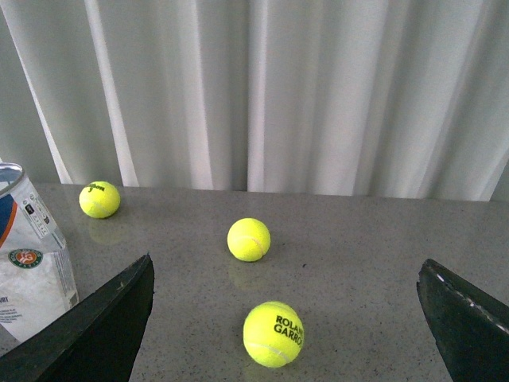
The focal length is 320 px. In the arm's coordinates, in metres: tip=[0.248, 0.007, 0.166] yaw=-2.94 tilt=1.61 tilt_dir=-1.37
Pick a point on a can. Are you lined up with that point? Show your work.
Can: pixel (37, 286)
Spot straight below the gripper: below the picture
Error right in the picture: about -0.232 m
Error up in the picture: about 0.162 m
Picture right, in the arm's axes = (cos(yaw), sin(yaw)) = (cos(-2.94), sin(-2.94)) = (-0.980, -0.200)
Picture up, in the arm's axes = (-sin(yaw), cos(yaw)) = (0.200, -0.980)
Move = error right * picture right + error up * picture up = -0.232 * (-0.980, -0.200) + 0.162 * (0.200, -0.980) = (0.260, -0.112) m
Target = tip + move = (0.248, 0.007) + (0.260, -0.112) = (0.508, -0.105) m
Length of the move = sqrt(0.260^2 + (-0.112)^2) = 0.283 m
Lined up (within 0.02 m)? 0.283 >= 0.02, so no
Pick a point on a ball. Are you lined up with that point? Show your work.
Ball: pixel (273, 325)
Spot straight below the gripper: below the picture
Error right in the picture: about 0.007 m
Error up in the picture: about 0.156 m
Picture right, in the arm's axes = (cos(yaw), sin(yaw)) = (cos(-2.94), sin(-2.94)) = (-0.980, -0.200)
Picture up, in the arm's axes = (-sin(yaw), cos(yaw)) = (0.200, -0.980)
Move = error right * picture right + error up * picture up = 0.007 * (-0.980, -0.200) + 0.156 * (0.200, -0.980) = (0.024, -0.154) m
Target = tip + move = (0.248, 0.007) + (0.024, -0.154) = (0.272, -0.147) m
Length of the move = sqrt(0.024^2 + (-0.154)^2) = 0.156 m
Lined up (within 0.02 m)? 0.156 >= 0.02, so no
